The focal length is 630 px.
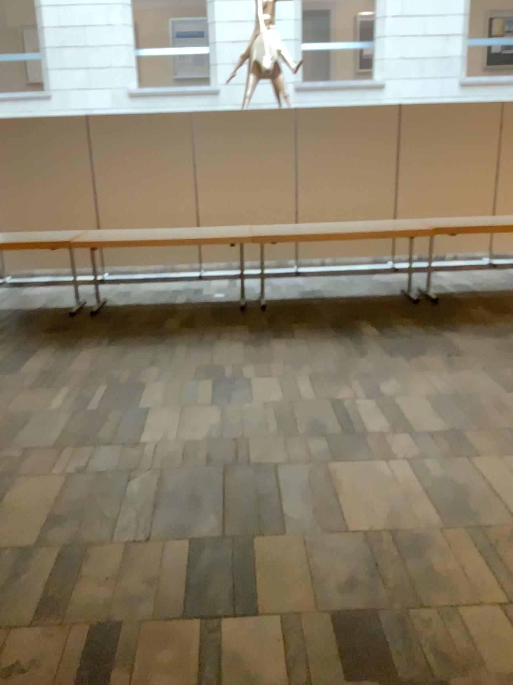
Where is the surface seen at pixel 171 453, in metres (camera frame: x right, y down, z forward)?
(-0.45, 0.58, 3.30)

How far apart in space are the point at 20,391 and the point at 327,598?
110 inches

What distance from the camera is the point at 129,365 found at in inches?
186

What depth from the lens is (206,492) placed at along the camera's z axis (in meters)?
2.92

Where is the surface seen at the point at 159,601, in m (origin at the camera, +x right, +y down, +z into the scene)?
(-0.34, 0.91, 2.22)

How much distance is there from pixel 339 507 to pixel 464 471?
696mm

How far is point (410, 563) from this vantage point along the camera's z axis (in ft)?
7.84

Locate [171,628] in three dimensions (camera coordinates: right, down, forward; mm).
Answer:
(-283, 950, 2092)

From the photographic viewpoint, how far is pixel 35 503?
285 centimetres

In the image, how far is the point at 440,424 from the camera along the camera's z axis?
3.58m

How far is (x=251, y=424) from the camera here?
3642 millimetres

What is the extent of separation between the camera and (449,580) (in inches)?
90.1

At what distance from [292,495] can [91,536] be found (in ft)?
2.94

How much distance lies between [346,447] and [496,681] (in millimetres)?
1551

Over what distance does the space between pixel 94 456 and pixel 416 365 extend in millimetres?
2390

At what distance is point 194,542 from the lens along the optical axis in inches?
100

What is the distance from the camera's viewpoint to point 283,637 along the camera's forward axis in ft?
6.69
